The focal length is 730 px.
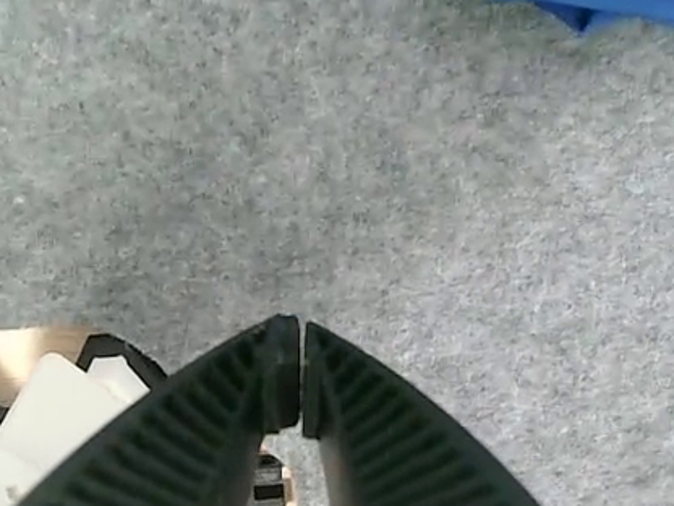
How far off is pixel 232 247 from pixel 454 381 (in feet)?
0.289

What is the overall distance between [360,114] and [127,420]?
13.3 cm

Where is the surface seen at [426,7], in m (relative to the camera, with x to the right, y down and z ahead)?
(0.025, -0.068, 0.202)

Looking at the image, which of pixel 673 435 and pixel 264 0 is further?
pixel 673 435

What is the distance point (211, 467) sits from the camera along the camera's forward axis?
0.097m

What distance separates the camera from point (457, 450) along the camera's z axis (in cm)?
9.9

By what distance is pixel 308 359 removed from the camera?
124 mm

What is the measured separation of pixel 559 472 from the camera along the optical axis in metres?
0.270

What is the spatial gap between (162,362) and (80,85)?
0.297 ft

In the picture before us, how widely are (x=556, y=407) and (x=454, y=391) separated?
0.037 meters

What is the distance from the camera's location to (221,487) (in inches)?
3.79

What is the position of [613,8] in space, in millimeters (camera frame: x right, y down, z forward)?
(67, -59, 177)

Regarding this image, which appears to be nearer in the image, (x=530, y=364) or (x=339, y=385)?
(x=339, y=385)

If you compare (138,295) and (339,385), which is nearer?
(339,385)

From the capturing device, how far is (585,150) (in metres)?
0.223

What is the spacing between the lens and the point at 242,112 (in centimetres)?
20.9

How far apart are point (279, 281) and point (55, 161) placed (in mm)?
75

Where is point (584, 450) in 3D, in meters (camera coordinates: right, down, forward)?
(0.087, 0.069, 0.267)

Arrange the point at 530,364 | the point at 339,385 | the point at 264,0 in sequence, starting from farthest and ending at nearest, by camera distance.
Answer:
the point at 530,364 > the point at 264,0 > the point at 339,385

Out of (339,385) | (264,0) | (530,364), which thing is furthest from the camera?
(530,364)

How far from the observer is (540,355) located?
0.250 metres

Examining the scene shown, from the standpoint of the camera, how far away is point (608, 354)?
252 millimetres

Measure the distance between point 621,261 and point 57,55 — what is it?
0.182 m
